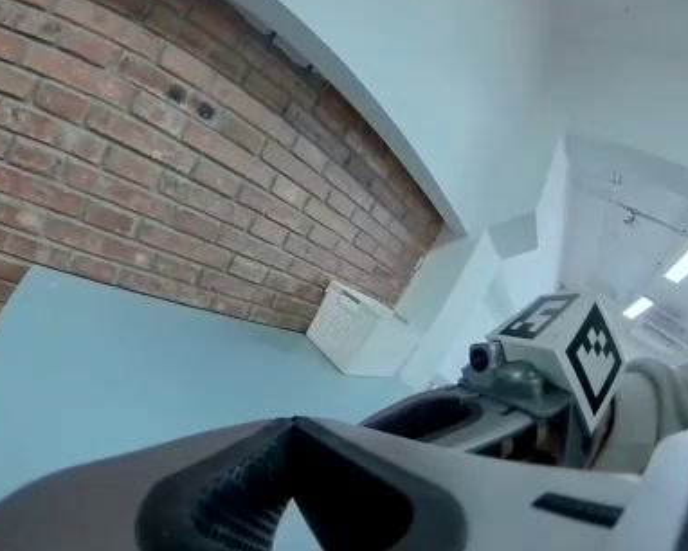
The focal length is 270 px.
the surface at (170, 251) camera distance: 539 millimeters
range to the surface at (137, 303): 485 millimeters
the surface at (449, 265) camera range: 1202 millimeters
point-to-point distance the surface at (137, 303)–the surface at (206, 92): 483 millimeters
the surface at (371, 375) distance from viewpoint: 899 millimeters
